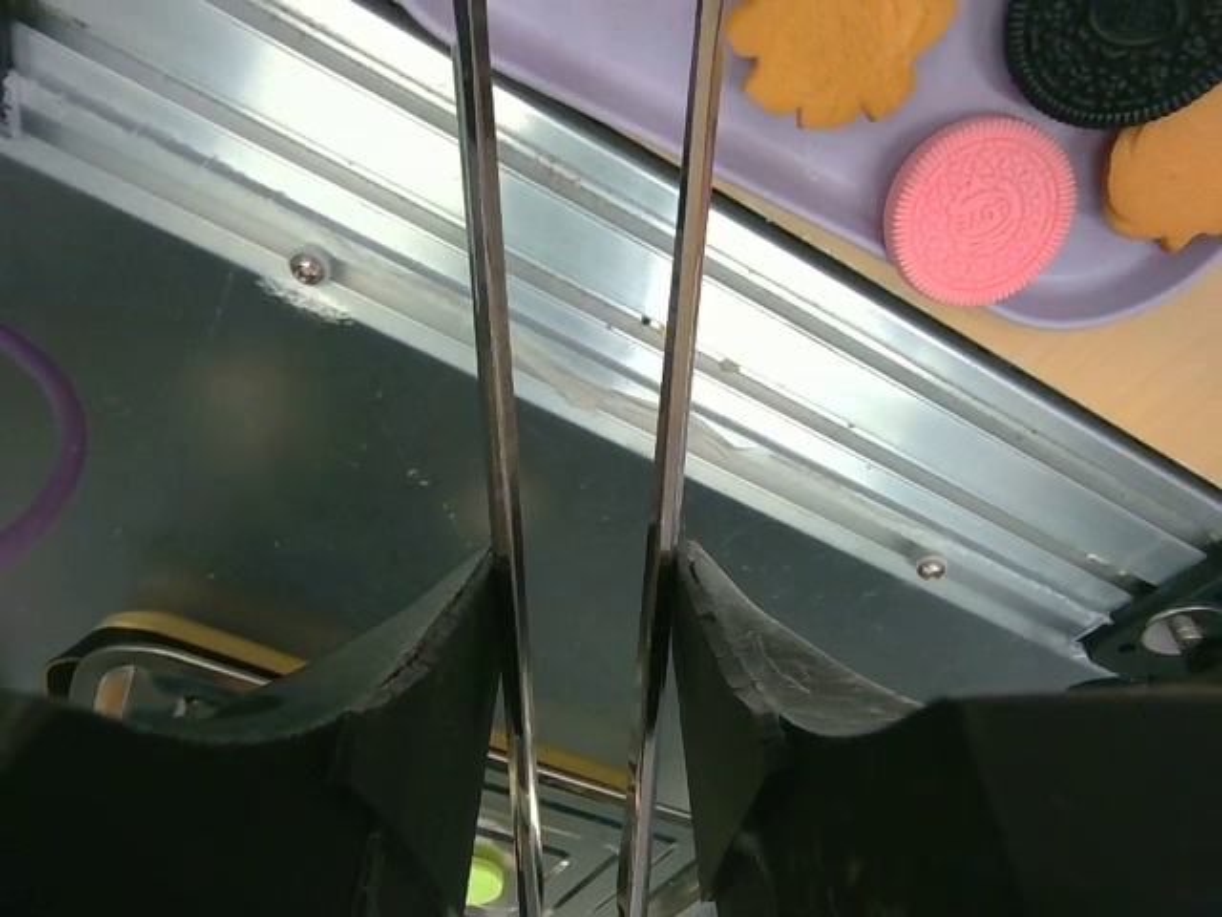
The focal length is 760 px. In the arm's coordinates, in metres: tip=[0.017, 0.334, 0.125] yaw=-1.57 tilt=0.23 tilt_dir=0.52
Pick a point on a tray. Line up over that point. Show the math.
Tray: pixel (608, 58)
Going straight down, the gripper lands at: (635, 315)
Error right in the image ≈ -0.006 m
Error up in the image ≈ 0.072 m
Image right, in the arm's axes = (cos(yaw), sin(yaw)) = (cos(-1.57), sin(-1.57)) = (0.001, -1.000)
Image up, in the arm's axes = (-sin(yaw), cos(yaw)) = (1.000, 0.001)
Move = error right * image right + error up * image up = -0.006 * (0.001, -1.000) + 0.072 * (1.000, 0.001) = (0.072, 0.006) m
New position = tip + move = (0.017, 0.334) + (0.072, 0.006) = (0.089, 0.340) m
Distance to move = sqrt(0.072^2 + 0.006^2) = 0.072 m
Lined up already (within 0.02 m)? 0.072 >= 0.02, so no
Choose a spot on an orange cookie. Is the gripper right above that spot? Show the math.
Orange cookie: pixel (833, 62)
Going straight down, the gripper lands at: (635, 315)
Error right in the image ≈ 0.045 m
Error up in the image ≈ 0.074 m
Image right, in the arm's axes = (cos(yaw), sin(yaw)) = (cos(-1.57), sin(-1.57)) = (0.001, -1.000)
Image up, in the arm's axes = (-sin(yaw), cos(yaw)) = (1.000, 0.001)
Move = error right * image right + error up * image up = 0.045 * (0.001, -1.000) + 0.074 * (1.000, 0.001) = (0.074, -0.045) m
New position = tip + move = (0.017, 0.334) + (0.074, -0.045) = (0.091, 0.289) m
Distance to move = sqrt(0.074^2 + (-0.045)^2) = 0.087 m
Lined up (within 0.02 m)? 0.087 >= 0.02, so no
